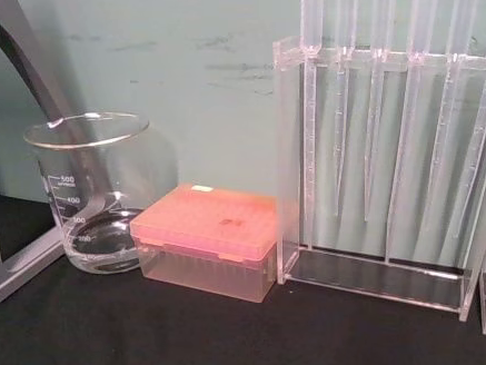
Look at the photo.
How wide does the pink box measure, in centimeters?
About 11.8 cm
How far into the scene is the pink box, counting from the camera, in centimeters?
About 33.8 cm
